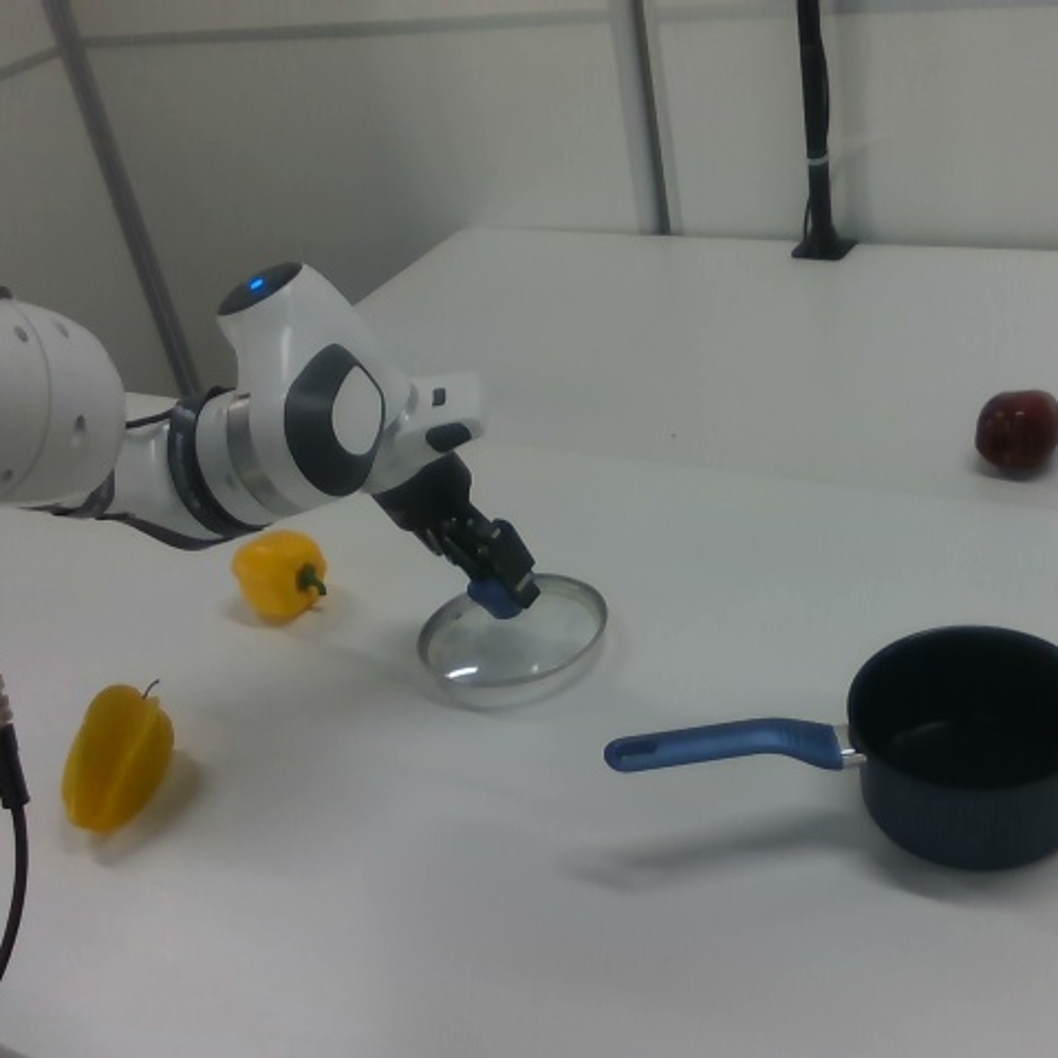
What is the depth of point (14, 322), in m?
0.675
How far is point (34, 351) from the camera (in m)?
0.675
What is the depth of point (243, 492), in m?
0.909
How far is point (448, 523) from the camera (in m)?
1.083
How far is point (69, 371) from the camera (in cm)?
69.0
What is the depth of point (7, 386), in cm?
65.6
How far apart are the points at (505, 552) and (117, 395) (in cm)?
40.7
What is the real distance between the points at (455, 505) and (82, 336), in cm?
39.2
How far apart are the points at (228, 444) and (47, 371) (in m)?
0.224
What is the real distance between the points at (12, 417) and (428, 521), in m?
0.431
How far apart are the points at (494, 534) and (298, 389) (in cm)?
22.4
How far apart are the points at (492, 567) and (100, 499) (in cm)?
34.0
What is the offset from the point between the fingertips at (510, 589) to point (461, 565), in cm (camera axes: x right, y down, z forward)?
-4.2, -2.1, -0.5
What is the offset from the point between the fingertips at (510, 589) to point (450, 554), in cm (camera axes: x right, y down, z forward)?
-4.9, -3.1, -2.2
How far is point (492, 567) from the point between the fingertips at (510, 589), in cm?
6.9
